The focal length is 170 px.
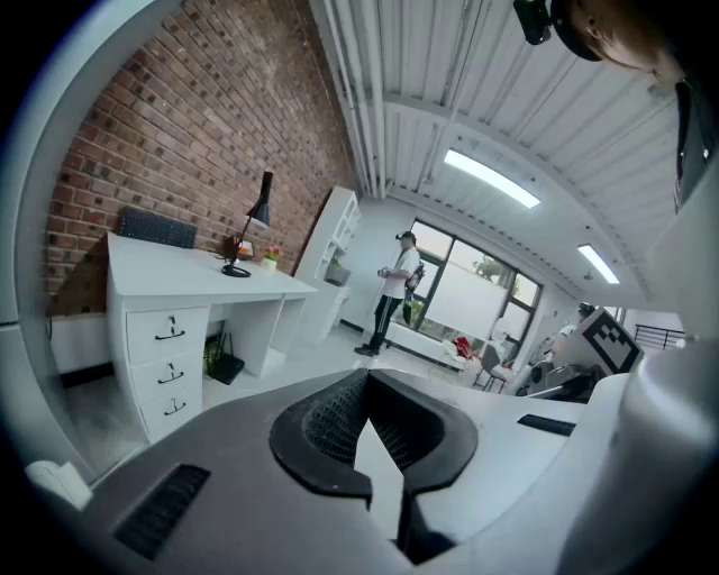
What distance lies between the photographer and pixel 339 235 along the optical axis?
2104 millimetres

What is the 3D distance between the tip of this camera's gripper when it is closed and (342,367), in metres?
1.776

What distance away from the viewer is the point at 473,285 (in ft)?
10.206

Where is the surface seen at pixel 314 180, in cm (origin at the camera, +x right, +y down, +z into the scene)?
(-51.3, -111.3, 155.1)

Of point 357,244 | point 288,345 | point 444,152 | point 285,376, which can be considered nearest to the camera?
point 285,376

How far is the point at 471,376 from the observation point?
8.646 ft

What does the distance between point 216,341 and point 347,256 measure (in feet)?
7.843

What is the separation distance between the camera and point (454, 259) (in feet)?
10.285

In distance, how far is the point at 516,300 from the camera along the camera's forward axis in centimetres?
295.8

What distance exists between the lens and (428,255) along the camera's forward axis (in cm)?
318.3

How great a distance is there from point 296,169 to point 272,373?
1.710 metres

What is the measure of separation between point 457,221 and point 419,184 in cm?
98.0

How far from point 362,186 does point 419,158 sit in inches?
44.89

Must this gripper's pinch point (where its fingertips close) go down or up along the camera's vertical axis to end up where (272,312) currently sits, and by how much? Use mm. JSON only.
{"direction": "down", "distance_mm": 109}

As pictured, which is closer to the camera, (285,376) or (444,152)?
(285,376)

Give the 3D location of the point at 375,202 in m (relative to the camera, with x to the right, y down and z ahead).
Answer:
(0.228, -1.598, 2.991)

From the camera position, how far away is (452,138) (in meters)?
1.420

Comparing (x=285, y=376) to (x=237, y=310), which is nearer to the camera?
(x=237, y=310)

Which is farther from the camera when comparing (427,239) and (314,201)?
(427,239)

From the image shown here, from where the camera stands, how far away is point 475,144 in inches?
52.54

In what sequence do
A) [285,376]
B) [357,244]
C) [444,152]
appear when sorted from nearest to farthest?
[285,376], [444,152], [357,244]

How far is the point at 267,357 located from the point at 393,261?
8.073 ft

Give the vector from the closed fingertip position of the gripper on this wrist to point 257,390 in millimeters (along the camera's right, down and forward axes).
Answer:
(-708, 628, 808)

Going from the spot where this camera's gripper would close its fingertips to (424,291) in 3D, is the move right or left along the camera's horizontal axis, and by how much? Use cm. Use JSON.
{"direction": "right", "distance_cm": 118.2}

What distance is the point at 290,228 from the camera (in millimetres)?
1584

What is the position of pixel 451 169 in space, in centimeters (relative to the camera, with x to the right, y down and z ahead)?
(119.6, -162.9, 190.0)

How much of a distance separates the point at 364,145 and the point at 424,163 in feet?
2.965
